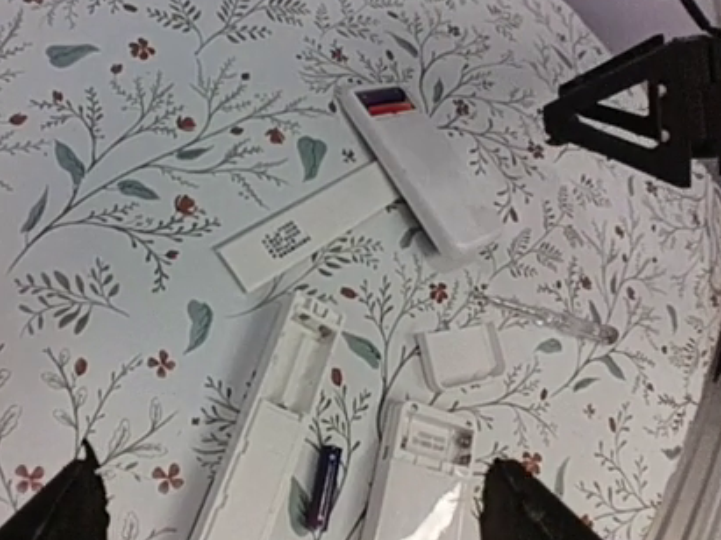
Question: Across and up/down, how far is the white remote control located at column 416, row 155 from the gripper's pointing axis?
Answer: It's 7.6 cm to the right and 5.2 cm down in the gripper's frame.

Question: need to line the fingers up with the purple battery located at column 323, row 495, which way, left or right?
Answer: right

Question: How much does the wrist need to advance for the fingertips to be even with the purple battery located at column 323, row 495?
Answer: Around 11.0 cm to go.

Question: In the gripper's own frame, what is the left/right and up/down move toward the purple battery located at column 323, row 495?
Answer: Aligning the claw with the purple battery located at column 323, row 495 in gripper coordinates takes 1.4 cm to the right and 15.6 cm down.

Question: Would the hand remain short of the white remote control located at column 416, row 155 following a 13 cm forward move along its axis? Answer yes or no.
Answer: yes

